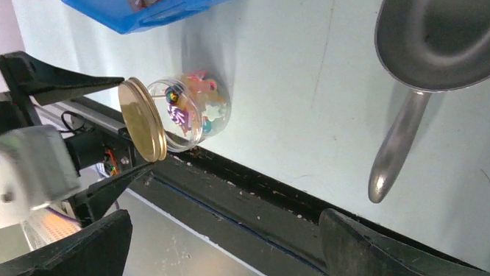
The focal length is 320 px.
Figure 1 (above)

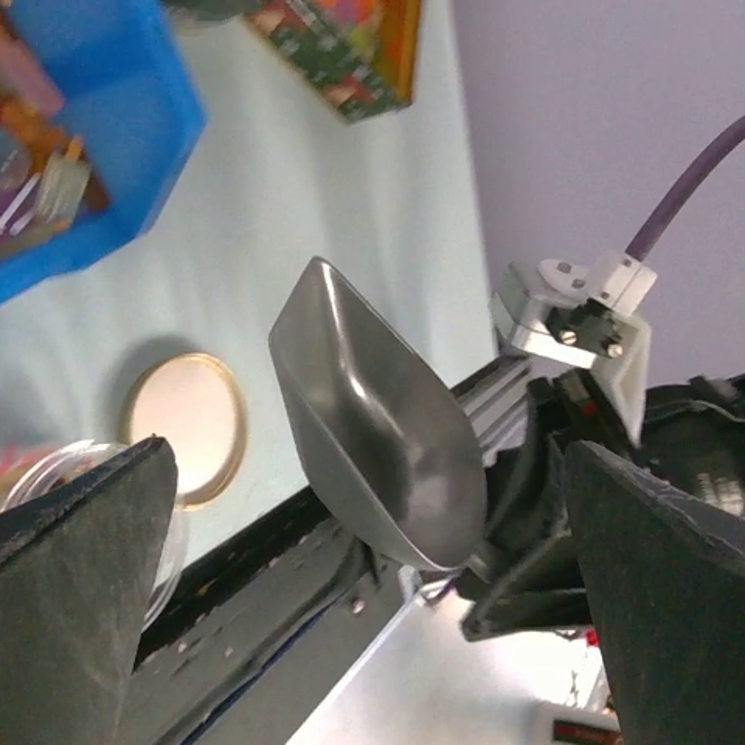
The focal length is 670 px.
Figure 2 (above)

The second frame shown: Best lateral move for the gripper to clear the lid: right.
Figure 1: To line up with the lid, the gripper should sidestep left.
